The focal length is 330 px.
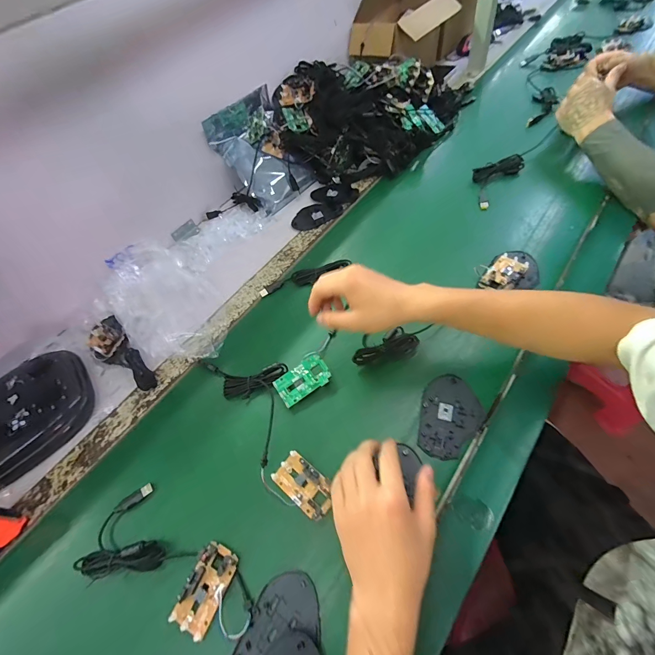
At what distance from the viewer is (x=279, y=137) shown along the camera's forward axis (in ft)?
2.322

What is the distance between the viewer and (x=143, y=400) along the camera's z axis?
51.5 cm

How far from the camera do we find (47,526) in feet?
1.447

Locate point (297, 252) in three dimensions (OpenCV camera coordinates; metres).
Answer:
(-0.060, -0.149, 0.645)

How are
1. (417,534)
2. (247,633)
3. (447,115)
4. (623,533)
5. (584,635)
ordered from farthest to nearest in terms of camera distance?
(447,115)
(623,533)
(584,635)
(247,633)
(417,534)

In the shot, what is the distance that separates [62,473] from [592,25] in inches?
69.27

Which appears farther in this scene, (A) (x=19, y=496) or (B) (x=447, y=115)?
(B) (x=447, y=115)

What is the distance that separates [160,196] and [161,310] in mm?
436

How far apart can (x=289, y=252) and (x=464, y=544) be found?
1.746ft

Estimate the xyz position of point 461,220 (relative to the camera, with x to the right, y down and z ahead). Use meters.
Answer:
(0.300, -0.238, 0.725)

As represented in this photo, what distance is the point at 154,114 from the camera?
80.5 cm

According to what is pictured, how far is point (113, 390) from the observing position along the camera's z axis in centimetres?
53.4

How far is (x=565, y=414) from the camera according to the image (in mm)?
571

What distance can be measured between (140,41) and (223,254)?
520 millimetres

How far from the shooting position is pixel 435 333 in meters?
0.485

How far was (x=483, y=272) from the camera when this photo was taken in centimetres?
53.1

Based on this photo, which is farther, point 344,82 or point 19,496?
point 344,82

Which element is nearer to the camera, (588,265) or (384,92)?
(588,265)

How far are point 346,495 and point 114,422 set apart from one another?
1.268 feet

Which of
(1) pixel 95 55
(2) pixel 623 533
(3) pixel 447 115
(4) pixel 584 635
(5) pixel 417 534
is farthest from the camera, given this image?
(3) pixel 447 115

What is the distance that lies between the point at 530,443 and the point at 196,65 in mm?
1055

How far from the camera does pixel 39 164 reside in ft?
2.111

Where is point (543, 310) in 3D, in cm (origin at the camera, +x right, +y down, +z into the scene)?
(23.7, -1.9, 35.8)
